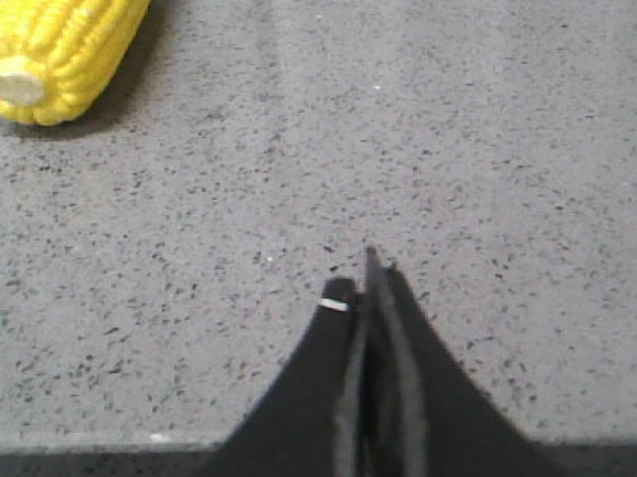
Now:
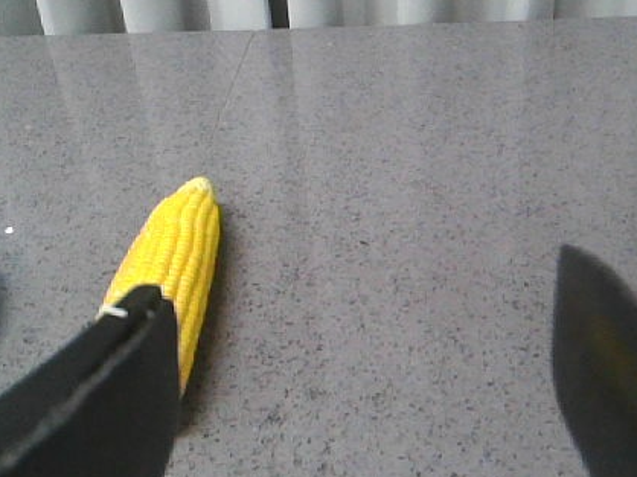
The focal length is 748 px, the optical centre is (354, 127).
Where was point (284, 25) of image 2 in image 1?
out of view
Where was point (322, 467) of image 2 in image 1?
[269, 150]
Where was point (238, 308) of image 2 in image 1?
[179, 39]
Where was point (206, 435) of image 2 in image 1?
[133, 130]
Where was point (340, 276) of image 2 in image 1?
[300, 14]
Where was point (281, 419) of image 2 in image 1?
[223, 117]
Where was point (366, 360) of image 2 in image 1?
[326, 72]
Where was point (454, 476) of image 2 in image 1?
[426, 152]
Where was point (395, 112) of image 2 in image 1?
out of view
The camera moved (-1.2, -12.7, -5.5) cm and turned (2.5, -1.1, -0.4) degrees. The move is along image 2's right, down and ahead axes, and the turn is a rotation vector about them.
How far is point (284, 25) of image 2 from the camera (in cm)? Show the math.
In image 1: out of view, so can't triangulate
Depth by eye ≈ 80.1 cm
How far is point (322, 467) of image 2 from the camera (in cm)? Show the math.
In image 1: (269, 150)
Lens distortion: small
With the camera's turn undone = (269, 150) rotated by (-2.5, 1.1, 0.4) degrees = (283, 182)
Parallax in y = 182 - 467 = -285 px
Pixels from centre = 182 - 127 = 55 px
Depth = (focal length · move down - pixels from centre · move ahead) / parallax = (748 · (-12.7) - 55 · (-5.5)) / (-285) = (-9499.6 - (-302.5)) / (-285) = -9197.1 / (-285) = 32.3 cm
